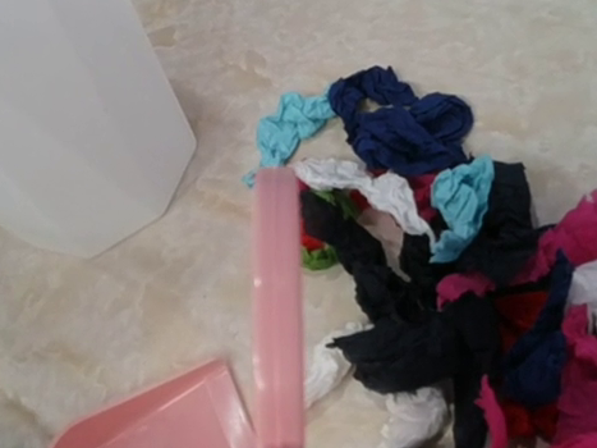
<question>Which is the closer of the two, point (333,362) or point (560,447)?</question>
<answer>The nearer one is point (560,447).</answer>
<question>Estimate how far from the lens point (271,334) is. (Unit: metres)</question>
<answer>Somewhere near 0.124 m.</answer>
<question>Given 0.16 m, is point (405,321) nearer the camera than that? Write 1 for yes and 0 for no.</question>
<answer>0</answer>
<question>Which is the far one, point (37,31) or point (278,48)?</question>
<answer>point (278,48)</answer>
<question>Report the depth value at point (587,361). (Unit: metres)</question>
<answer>I'd estimate 0.280 m.</answer>
